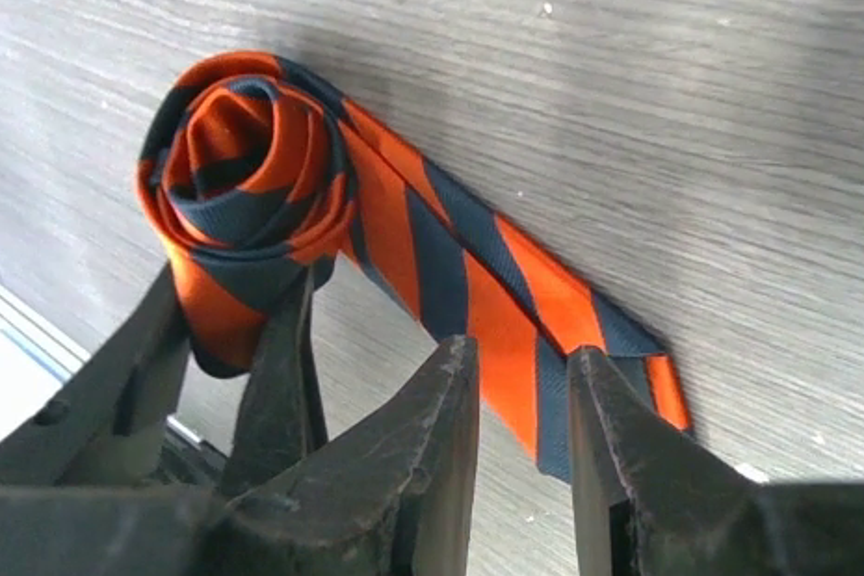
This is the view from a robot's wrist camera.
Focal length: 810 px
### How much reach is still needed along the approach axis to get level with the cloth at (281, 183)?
Close to 7.2 centimeters.

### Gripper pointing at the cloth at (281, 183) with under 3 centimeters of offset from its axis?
No.

